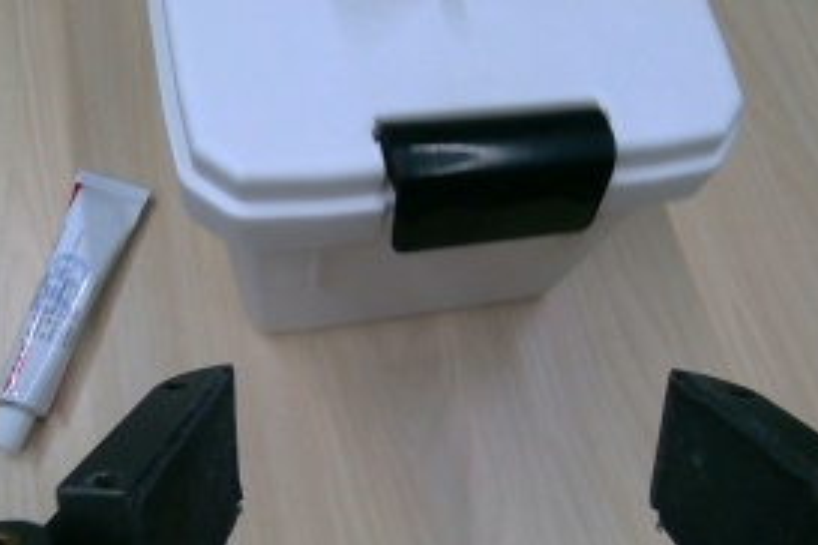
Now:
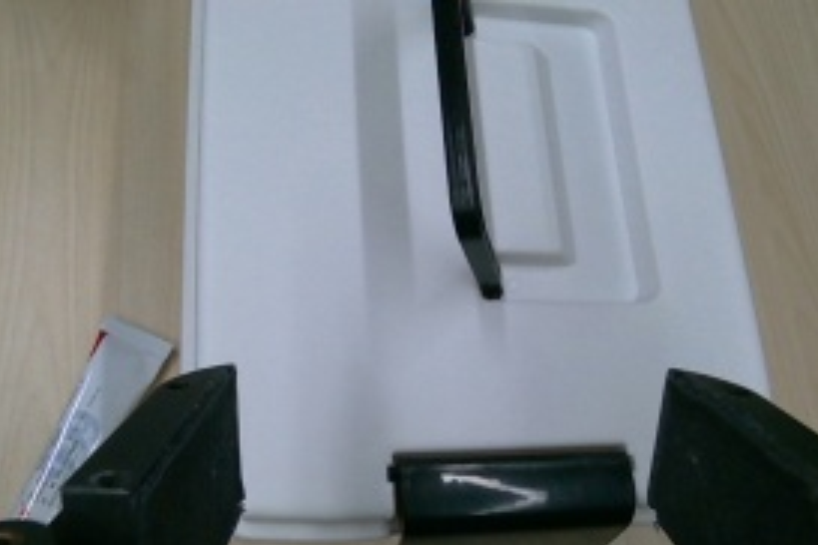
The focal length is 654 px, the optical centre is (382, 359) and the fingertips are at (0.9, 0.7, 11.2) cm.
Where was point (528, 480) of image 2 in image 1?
[510, 135]
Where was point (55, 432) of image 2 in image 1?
[44, 276]
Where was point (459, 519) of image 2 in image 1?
[449, 179]
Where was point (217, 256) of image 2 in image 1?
out of view
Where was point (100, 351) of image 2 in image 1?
[78, 200]
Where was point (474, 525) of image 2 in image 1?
[464, 194]
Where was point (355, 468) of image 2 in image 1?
[342, 132]
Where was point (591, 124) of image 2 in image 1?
out of view
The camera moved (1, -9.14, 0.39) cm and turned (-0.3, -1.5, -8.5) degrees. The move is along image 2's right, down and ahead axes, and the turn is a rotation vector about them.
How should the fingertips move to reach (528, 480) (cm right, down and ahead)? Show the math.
In image 1: (510, 135)
Lens distortion: small
Corrected for the turn = (510, 135) rotated by (0.3, 1.5, 8.5) degrees = (560, 153)
Parallax in y = 153 − 480 = -327 px
Pixels from centre = 153 − 359 = -206 px
Depth = (focal length × move down − pixels from centre × move ahead) ÷ parallax = (654 × (-9.14) − (-206) × 0.39) ÷ (-327) = (-5977.56 − (-80.34)) ÷ (-327) = -5897.22 ÷ (-327) = 18.0 cm
Right of the camera = (x − centre x) × depth ÷ focal length = (528 − 382) × 18.0 ÷ 654 = 4.0 cm
Down from the camera = (y − centre y) × depth ÷ focal length = (480 − 359) × 18.0 ÷ 654 = 3.3 cm
Offset = (right, down, depth) − fingertips = (4.0, 3.3, 18.0) − (0.9, 0.7, 11.2) = (3.1, 2.6, 6.8) cm
Between the fingers? no
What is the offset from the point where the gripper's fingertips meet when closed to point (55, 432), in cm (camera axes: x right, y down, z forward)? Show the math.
In image 1: (44, 276)
Lens distortion: small
Corrected for the turn = (44, 276) rotated by (0.3, 1.5, 8.5) degrees = (81, 226)
Parallax in y = 226 − 432 = -206 px
Pixels from centre = 226 − 359 = -133 px
Depth = (focal length × move down − pixels from centre × move ahead) ÷ parallax = (654 × (-9.14) − (-133) × 0.39) ÷ (-206) = (-5977.56 − (-51.87)) ÷ (-206) = -5925.69 ÷ (-206) = 28.8 cm
Right of the camera = (x − centre x) × depth ÷ focal length = (55 − 382) × 28.8 ÷ 654 = -14.4 cm
Down from the camera = (y − centre y) × depth ÷ focal length = (432 − 359) × 28.8 ÷ 654 = 3.2 cm
Offset = (right, down, depth) − fingertips = (-14.4, 3.2, 28.8) − (0.9, 0.7, 11.2) = (-15.3, 2.5, 17.6) cm
Between the fingers? no
